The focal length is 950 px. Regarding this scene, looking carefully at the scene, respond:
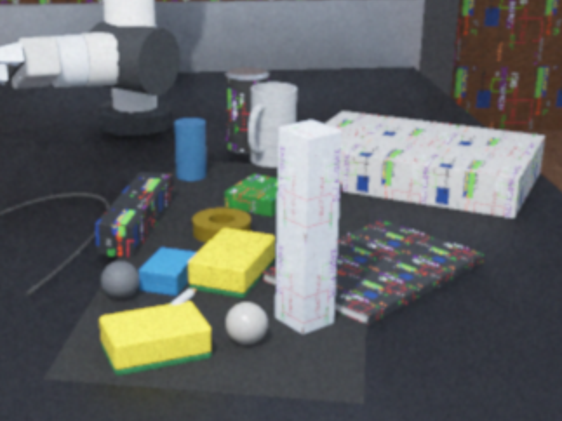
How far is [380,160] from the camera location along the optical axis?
1273 millimetres

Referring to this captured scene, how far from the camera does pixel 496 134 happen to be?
4.523 ft

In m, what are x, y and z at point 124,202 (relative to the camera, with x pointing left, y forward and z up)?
(0.191, 1.148, 0.010)

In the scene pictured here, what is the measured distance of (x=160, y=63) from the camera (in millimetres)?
1333

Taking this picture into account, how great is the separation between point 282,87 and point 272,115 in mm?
67

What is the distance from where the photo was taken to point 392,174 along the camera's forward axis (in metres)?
1.273

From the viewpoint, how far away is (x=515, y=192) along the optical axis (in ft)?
3.985

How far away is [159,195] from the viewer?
1.187 m

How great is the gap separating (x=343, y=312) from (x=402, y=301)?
6.5 cm

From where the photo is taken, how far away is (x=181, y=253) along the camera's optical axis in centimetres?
104.7

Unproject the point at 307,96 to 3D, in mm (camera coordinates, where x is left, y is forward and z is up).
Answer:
(-48, 1786, 213)

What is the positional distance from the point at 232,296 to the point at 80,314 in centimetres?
16.0

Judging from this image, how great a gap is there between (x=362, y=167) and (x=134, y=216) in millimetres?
341

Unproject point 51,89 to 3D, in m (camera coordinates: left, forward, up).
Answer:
(0.444, 1.815, 0.234)

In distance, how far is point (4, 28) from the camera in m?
1.876

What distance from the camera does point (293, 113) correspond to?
1.392 meters

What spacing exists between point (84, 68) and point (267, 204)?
324mm
